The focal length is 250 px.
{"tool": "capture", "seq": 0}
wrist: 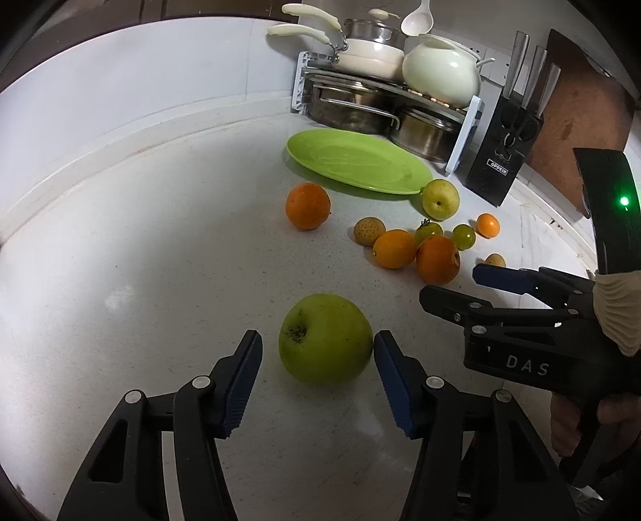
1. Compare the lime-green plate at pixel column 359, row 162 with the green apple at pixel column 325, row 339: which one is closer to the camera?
green apple
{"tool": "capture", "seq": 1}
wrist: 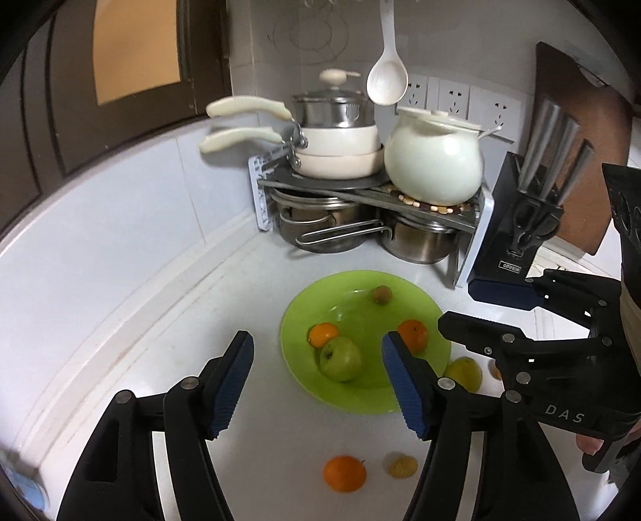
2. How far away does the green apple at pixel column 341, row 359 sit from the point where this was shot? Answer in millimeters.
246
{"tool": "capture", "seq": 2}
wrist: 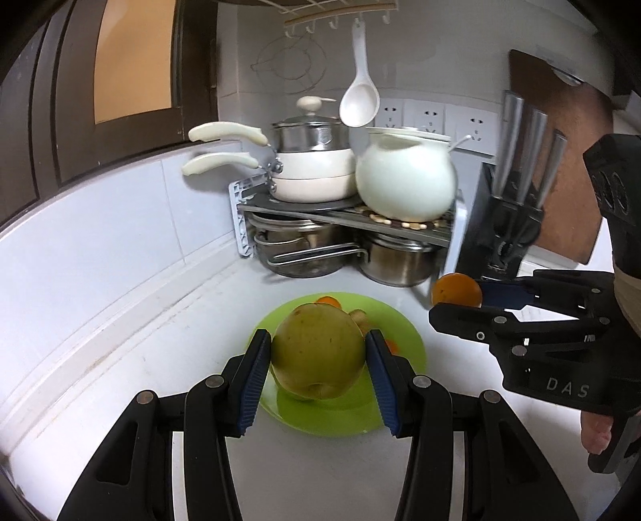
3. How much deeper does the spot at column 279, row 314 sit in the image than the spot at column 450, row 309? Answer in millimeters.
218
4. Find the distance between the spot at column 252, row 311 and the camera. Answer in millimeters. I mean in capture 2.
380
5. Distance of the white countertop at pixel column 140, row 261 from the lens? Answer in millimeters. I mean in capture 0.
173
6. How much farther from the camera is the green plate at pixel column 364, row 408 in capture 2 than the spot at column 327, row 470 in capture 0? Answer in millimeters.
124
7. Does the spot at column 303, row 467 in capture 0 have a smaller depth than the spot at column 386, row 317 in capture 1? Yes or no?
Yes.
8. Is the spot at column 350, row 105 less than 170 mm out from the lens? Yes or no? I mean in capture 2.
No.
